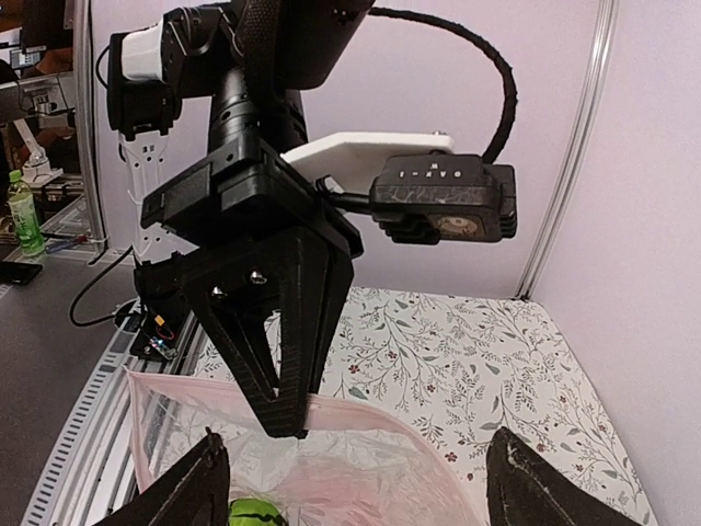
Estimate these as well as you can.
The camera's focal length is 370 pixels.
depth of the spot at pixel (652,414) (centimeters): 42.6
distance between the spot at pixel (652,414) and the spot at pixel (82,274) (centimeters): 111.0
distance camera to the spot at pixel (262,218) (centimeters): 13.2
the spot at pixel (598,29) range from camera (centimeters): 54.9
